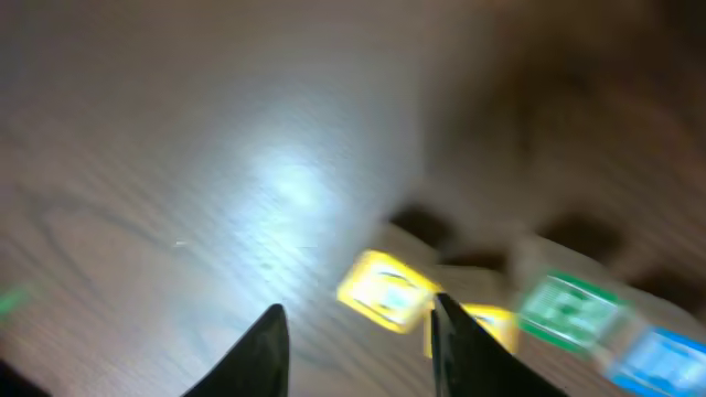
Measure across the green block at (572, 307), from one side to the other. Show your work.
Actual size ≈ 2.7 cm
Opposite edges: (556, 344), (584, 281)
Size in the image = √((584 - 556)² + (344 - 281)²) = 69 px
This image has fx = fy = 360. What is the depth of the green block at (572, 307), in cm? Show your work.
Distance = focal length × actual size / size in the image = 360 × 2.7 / 69 = 14.1 cm
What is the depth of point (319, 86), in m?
0.15
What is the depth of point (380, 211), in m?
0.17
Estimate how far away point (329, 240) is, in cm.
17.5
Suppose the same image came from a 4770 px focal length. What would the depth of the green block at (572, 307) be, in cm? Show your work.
Distance = focal length × actual size / size in the image = 4770 × 2.7 / 69 = 186.7 cm
